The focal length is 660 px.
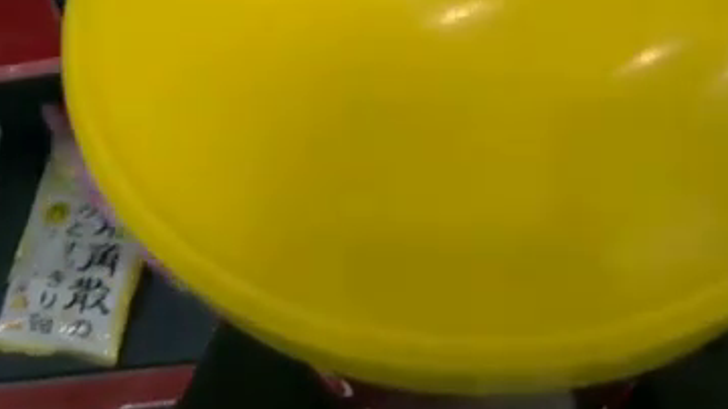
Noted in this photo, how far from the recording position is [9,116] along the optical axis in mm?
755

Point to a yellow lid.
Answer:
[490,90]

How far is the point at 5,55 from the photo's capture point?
0.249 metres

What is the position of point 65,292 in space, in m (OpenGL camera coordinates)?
(-0.272, -0.080, -0.632)

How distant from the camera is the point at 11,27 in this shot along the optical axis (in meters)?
0.242

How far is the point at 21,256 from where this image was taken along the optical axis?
66.0 cm

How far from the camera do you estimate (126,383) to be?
0.615 m

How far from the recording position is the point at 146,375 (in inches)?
23.99

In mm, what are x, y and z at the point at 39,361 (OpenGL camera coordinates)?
(-294, -142, -630)

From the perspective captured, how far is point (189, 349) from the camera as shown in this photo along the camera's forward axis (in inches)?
23.93

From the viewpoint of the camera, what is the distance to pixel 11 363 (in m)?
0.636
